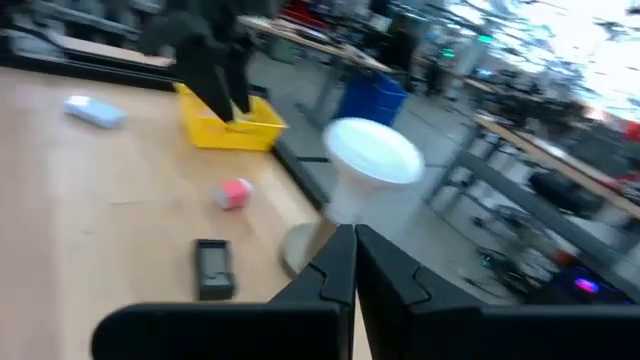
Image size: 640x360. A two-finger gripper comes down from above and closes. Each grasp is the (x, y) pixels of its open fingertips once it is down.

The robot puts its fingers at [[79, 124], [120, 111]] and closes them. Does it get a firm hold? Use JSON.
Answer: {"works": true}

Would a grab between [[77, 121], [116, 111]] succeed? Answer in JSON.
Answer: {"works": true}

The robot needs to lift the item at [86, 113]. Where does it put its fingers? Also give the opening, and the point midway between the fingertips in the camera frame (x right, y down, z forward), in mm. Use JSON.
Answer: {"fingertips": [[99, 129], [126, 116]], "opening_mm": 57, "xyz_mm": [-291, -82, 449]}

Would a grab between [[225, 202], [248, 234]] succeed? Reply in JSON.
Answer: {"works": false, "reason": "finger_hits_object"}

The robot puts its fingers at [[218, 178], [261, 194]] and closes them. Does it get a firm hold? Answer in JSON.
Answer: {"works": false, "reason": "misses"}

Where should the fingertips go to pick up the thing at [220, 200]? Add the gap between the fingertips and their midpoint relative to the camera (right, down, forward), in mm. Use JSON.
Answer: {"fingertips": [[208, 190], [253, 209]], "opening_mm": 61, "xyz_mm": [-114, 24, 410]}

